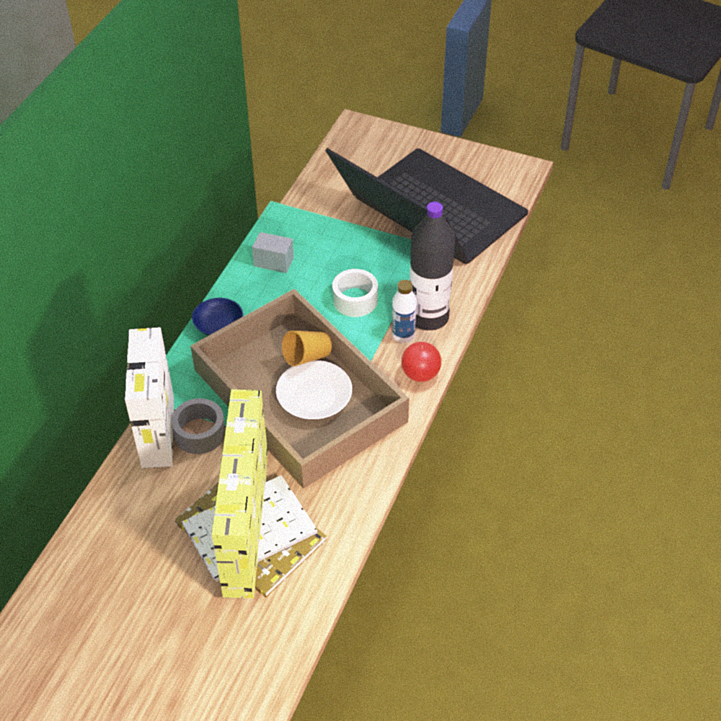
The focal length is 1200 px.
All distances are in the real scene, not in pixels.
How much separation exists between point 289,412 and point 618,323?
5.166 ft

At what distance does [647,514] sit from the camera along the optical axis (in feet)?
10.538

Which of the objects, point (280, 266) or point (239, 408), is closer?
point (239, 408)

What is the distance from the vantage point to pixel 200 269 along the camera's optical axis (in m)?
3.223

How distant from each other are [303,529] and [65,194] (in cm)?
86.4

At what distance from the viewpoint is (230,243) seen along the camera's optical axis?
336.7 centimetres

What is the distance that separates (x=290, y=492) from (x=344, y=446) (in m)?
0.135

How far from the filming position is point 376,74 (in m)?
4.496

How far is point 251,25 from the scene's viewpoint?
4.709 m

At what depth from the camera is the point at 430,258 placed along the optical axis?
94.49 inches

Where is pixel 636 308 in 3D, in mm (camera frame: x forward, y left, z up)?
(3706, -849, 161)

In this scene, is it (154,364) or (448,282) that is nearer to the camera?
(154,364)

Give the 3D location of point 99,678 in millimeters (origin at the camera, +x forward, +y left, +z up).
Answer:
(2044, 443, -539)

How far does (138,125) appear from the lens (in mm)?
2675

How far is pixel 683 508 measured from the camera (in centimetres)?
322.3

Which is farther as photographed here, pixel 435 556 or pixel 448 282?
pixel 435 556

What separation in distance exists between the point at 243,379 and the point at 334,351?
0.198 m

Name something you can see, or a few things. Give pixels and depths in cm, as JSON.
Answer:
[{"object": "bottle", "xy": [432, 268], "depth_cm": 242.0}, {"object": "box", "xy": [241, 494], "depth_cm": 201.2}]
